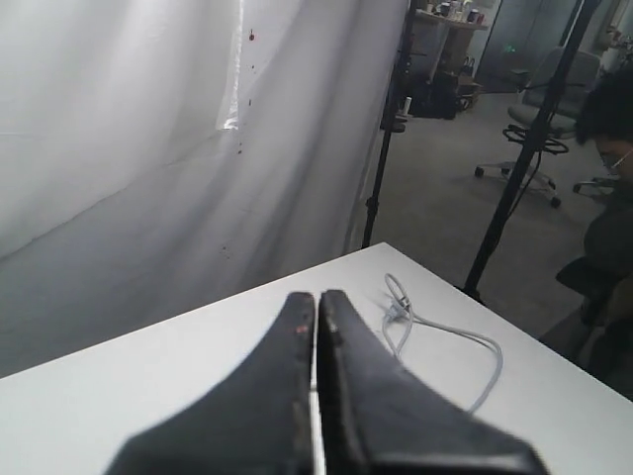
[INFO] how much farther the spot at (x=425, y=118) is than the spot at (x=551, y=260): 1.36 meters
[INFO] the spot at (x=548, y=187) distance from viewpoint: 3.27 meters
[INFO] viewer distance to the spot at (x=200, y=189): 0.72 meters
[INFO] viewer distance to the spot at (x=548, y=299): 2.11 meters
